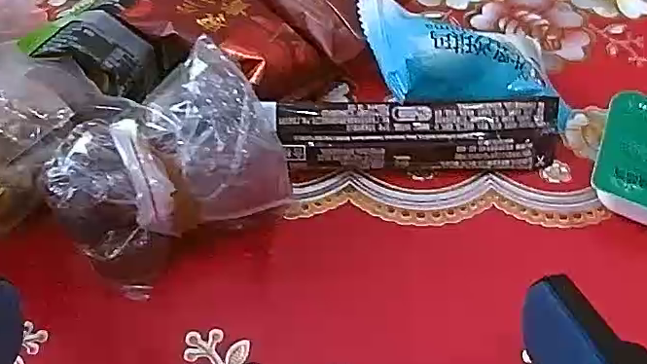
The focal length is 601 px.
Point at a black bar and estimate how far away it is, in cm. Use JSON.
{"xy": [416, 133], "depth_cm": 19.9}
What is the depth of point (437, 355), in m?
0.16
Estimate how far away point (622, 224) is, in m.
0.18
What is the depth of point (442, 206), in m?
0.20
